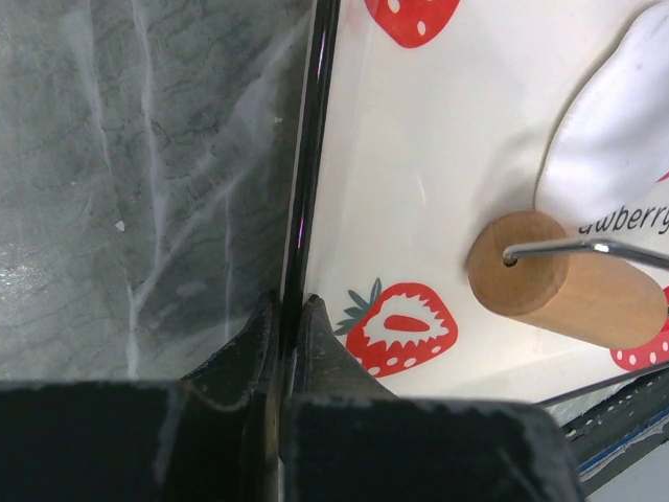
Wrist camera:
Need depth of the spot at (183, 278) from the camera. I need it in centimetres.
14 centimetres
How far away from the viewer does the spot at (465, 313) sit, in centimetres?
20 centimetres
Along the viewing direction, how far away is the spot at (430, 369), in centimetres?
21 centimetres
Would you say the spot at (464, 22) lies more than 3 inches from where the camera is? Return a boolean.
True
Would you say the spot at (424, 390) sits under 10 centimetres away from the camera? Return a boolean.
False
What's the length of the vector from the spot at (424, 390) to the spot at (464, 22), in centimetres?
15 centimetres
